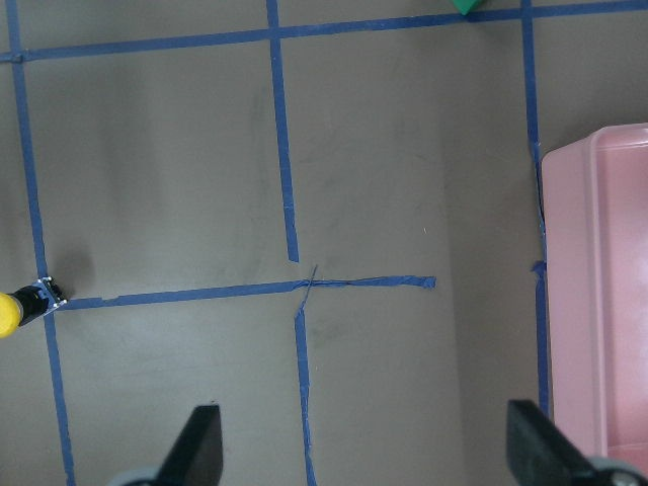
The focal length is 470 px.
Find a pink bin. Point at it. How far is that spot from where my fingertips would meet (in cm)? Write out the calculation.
Where the fingertips would meet: pixel (361, 415), depth ≈ 16.0 cm
Pink bin: pixel (594, 177), depth ≈ 35.3 cm
Forward = object depth − fingertip depth = 35.3 − 16.0 = 19.3 cm
Right of the fingertips ≈ 19.0 cm
Down from the fingertips ≈ -10.7 cm
Total distance = √(forward² + right² + down²) = √(19.3² + 19.0² + (-10.7)²) = 29.1 cm
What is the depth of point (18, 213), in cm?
44.8
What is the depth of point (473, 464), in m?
0.47
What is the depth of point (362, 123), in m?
0.44
